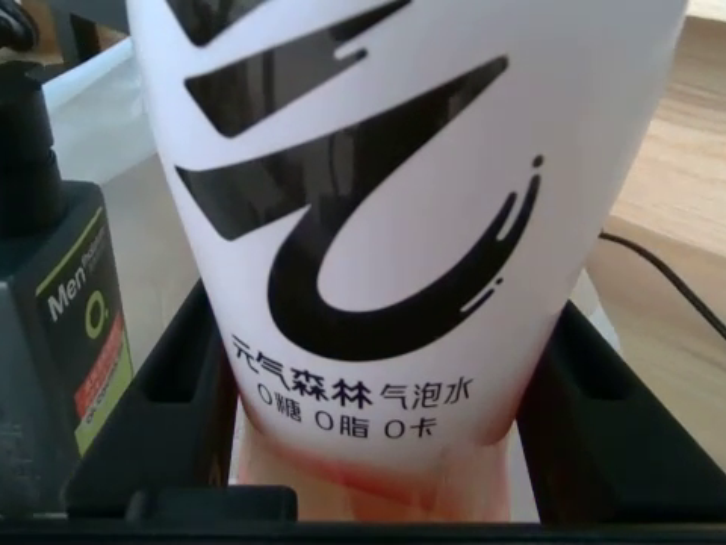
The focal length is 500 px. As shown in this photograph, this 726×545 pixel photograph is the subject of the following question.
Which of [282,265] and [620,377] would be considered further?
[620,377]

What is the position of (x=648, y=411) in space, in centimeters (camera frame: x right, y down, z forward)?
(4.5, 2.2, 8.2)

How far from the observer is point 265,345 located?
2.94 inches

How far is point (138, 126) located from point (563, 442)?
20.4 cm

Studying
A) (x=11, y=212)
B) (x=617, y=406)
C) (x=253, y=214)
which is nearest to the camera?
(x=253, y=214)

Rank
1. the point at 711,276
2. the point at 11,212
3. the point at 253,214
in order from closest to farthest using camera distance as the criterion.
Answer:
the point at 253,214 < the point at 11,212 < the point at 711,276

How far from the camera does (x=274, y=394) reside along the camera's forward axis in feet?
0.269

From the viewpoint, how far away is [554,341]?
0.315 feet

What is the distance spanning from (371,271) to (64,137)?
7.08 inches

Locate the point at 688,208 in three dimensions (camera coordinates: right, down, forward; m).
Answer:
(0.263, -0.052, 0.415)

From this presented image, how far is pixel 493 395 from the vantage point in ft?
0.280

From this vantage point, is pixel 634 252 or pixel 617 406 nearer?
pixel 617 406

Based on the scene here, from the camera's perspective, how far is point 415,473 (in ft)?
0.294

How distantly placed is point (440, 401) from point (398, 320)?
0.020 metres

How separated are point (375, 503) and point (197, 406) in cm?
3.9

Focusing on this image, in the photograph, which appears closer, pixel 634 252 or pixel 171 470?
pixel 171 470

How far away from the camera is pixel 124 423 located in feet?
0.243

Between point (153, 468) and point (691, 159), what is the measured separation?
450mm

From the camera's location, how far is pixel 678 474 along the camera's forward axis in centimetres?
7.2

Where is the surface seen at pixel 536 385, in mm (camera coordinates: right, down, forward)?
(33, 22, 96)

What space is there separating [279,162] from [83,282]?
0.114 meters

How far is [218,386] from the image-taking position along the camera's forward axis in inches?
3.31

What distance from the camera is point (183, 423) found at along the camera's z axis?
2.96 inches
